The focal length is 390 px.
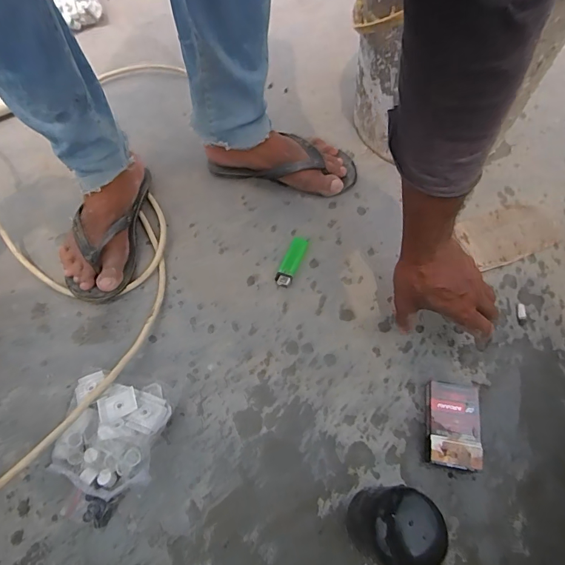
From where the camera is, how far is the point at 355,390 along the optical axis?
500 millimetres

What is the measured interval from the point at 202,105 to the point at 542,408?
60.7 centimetres

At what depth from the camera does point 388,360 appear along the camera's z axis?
0.514m

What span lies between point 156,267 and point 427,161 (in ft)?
1.364

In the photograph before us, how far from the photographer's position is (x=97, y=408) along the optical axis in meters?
0.459

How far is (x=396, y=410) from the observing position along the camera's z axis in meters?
0.485

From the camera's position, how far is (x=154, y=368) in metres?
0.522

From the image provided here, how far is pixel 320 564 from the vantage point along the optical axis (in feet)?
1.368

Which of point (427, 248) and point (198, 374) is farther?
point (198, 374)

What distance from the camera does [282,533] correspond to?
0.433 meters

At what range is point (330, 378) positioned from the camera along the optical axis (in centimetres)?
50.9

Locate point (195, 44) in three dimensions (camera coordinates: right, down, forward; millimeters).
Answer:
(-111, -305, 500)

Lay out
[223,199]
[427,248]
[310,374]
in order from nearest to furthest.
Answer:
[427,248]
[310,374]
[223,199]

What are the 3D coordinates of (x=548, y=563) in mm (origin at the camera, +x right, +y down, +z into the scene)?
(277, 293, 407)

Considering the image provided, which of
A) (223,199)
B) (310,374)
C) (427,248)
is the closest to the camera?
(427,248)

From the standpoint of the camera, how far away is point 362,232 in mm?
605

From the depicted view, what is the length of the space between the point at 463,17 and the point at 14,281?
647 mm

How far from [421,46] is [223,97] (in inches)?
13.16

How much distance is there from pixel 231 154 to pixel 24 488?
20.69 inches

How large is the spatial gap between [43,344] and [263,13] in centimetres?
53.1

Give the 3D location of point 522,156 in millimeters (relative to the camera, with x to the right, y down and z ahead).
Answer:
(423, -222, 686)

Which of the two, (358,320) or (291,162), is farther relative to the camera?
(291,162)

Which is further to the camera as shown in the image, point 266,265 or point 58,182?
point 58,182
